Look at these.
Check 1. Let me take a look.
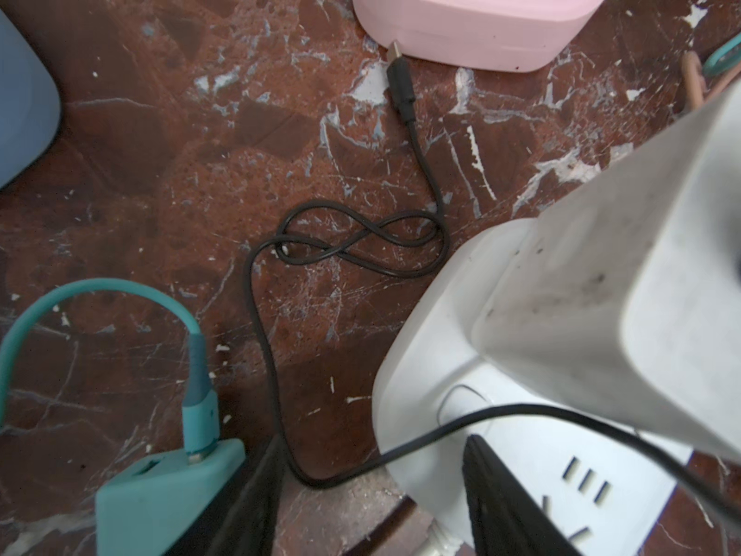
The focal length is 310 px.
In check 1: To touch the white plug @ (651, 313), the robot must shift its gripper 39 millimeters to the right, 64 millimeters up and 26 millimeters back.
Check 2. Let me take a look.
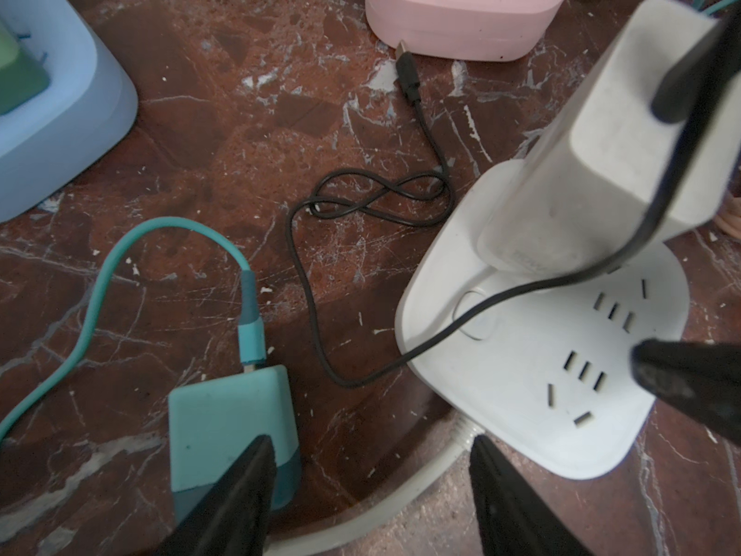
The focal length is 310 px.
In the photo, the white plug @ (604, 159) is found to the right of the gripper.
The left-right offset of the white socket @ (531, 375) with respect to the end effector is 60 millimeters to the right.
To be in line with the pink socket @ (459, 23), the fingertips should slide 43 millimeters to the right.
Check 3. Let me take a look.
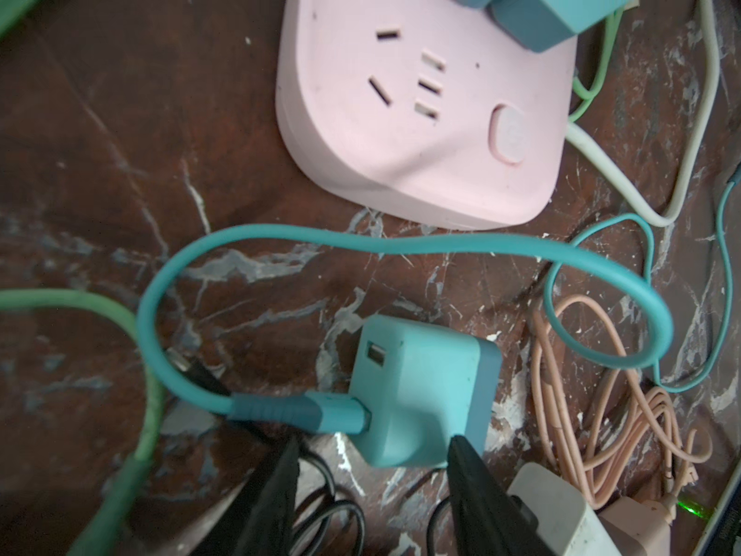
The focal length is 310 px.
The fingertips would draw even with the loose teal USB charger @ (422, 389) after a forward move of 7 millimeters.
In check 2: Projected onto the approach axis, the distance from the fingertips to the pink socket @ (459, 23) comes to 118 millimeters.
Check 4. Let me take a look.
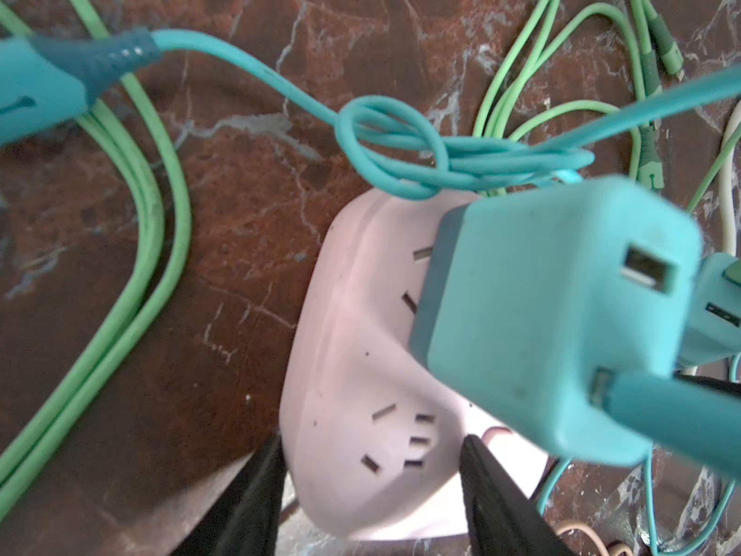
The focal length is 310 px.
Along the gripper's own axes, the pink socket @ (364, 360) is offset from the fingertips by 1 millimeter to the left, 33 millimeters up and 2 millimeters forward.
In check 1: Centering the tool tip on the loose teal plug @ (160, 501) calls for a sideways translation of 64 millimeters to the left.
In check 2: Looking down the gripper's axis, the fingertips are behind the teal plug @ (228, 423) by 17 millimeters.
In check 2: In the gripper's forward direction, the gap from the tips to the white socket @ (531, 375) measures 25 millimeters.
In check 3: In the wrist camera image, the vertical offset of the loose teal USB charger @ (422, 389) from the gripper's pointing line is 18 millimeters up.
